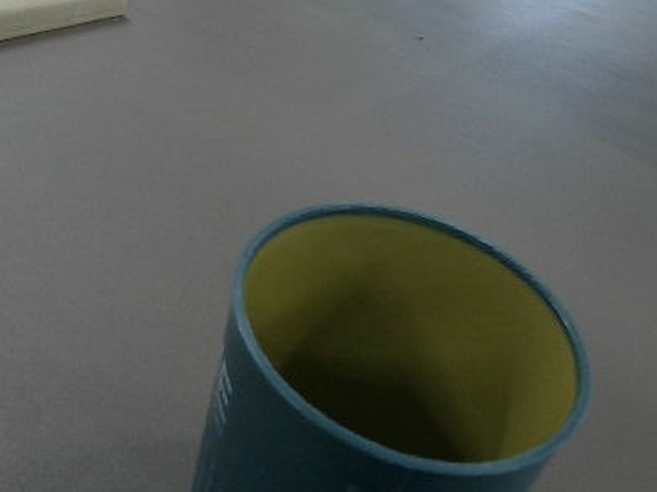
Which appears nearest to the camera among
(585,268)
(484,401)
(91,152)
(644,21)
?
(484,401)

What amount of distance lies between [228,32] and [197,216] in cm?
20.8

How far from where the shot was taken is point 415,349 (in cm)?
22.4

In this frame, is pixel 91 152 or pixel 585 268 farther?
pixel 585 268

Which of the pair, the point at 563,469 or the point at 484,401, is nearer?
the point at 484,401

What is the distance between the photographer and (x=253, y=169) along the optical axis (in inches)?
15.27

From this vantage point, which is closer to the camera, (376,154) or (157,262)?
(157,262)

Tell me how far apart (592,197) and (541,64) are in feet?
0.630

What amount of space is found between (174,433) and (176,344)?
1.55 inches

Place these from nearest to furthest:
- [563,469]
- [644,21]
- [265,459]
[265,459]
[563,469]
[644,21]

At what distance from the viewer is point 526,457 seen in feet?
0.492

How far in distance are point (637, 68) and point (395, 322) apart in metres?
0.525

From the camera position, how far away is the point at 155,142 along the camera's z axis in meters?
0.385

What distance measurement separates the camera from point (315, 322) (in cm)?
22.1

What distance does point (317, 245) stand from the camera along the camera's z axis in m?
0.201

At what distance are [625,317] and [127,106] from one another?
0.267m

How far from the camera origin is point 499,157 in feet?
1.524

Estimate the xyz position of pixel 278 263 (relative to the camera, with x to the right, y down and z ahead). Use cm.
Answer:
(-1.2, 0.4, 19.5)

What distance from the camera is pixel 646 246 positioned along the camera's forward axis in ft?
1.393

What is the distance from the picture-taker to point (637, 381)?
0.333m

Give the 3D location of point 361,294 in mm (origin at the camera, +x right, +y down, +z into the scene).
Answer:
(9, 13, 217)

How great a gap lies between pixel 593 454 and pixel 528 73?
362 millimetres

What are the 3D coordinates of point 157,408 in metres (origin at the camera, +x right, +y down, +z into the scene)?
(-0.056, 0.053, 0.259)
